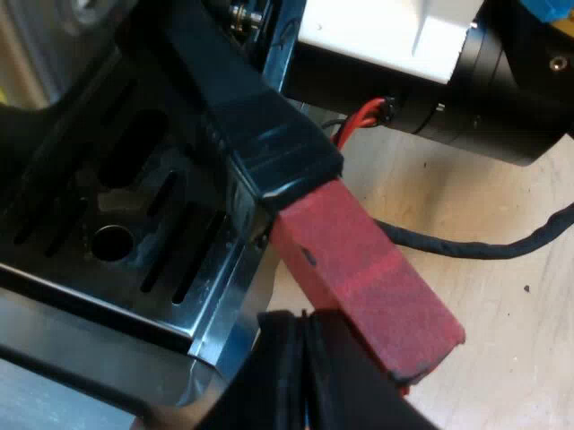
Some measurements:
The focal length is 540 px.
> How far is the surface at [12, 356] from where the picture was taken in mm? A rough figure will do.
235 millimeters, roughly.
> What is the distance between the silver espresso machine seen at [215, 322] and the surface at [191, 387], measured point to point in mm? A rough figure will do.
Roughly 30 millimeters in a straight line.
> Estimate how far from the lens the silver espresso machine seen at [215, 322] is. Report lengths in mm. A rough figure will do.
The depth is 247 millimeters.
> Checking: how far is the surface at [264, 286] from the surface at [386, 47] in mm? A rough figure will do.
Roughly 145 millimeters in a straight line.
